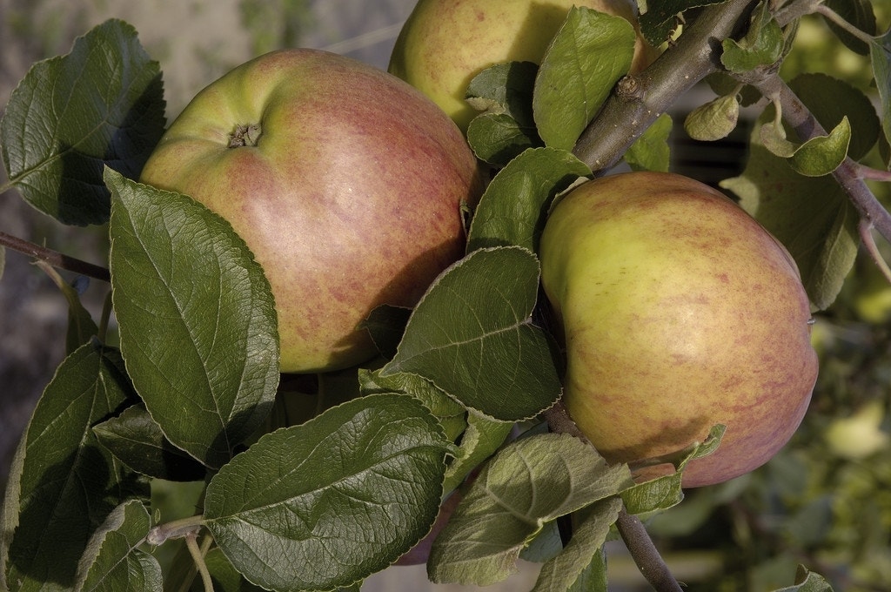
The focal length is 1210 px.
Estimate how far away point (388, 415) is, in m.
0.272
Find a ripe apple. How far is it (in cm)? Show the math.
Position in the image: (325, 191)
Endpoints: (226, 76), (416, 300)
Size in the image = √((416 - 226)² + (300 - 76)²) = 294 px
True size ≈ 7.3 cm
Depth = focal length × true size / size in the image = 1210 × 7.3 / 294 = 30.0 cm
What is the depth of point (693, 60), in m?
0.300
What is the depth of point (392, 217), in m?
0.298
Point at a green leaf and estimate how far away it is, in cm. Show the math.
Position in the image: (192, 320)
Endpoints: (147, 186), (230, 456)
Size in the image = √((230 - 147)² + (456 - 186)²) = 282 px
True size ≈ 6.5 cm
Depth = focal length × true size / size in the image = 1210 × 6.5 / 282 = 27.9 cm
